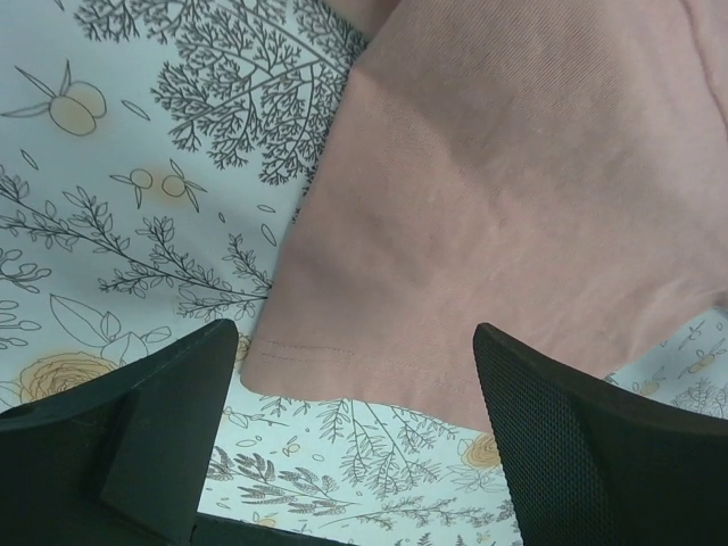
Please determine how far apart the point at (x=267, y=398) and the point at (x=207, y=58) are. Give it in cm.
approximately 13.4 centimetres
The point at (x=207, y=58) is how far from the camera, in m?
approximately 0.117 metres
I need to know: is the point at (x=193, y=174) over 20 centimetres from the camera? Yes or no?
no
